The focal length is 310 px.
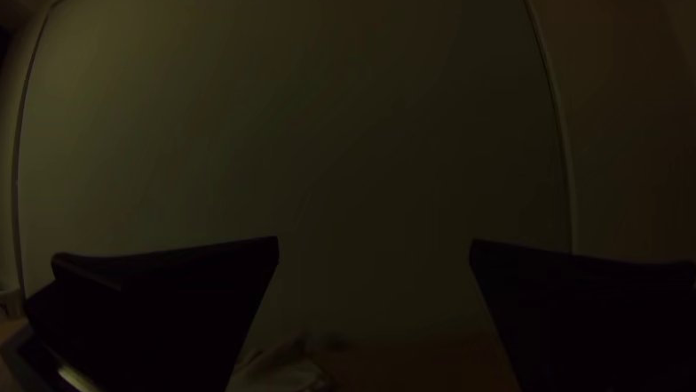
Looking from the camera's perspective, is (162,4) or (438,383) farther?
(162,4)

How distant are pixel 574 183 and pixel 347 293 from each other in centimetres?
59.3

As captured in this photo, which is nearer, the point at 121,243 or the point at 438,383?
the point at 438,383

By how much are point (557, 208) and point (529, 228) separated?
99 mm

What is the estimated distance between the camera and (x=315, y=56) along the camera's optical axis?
2.023 ft

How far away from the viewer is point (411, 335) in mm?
591

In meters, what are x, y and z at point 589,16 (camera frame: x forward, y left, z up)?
(0.545, -0.676, 0.497)

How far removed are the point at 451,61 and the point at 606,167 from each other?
46.6 cm

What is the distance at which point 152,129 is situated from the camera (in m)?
0.615

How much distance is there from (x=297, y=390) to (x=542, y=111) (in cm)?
78.0

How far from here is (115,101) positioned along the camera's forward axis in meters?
0.617

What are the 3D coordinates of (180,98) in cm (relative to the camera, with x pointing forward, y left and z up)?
(61.7, 40.1, 21.9)

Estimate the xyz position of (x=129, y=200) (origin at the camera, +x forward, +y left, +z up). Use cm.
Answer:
(61.0, 53.9, -2.4)

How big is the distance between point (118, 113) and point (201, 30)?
31.0 cm

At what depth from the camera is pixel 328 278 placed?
60.0cm

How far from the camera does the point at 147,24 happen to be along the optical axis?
2.051 feet

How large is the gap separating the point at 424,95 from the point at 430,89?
2.0 centimetres

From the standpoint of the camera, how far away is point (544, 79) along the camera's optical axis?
2.010 feet

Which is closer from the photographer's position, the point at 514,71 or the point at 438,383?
the point at 438,383

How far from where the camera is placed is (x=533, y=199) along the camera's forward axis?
604 millimetres

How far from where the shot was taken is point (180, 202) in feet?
2.001
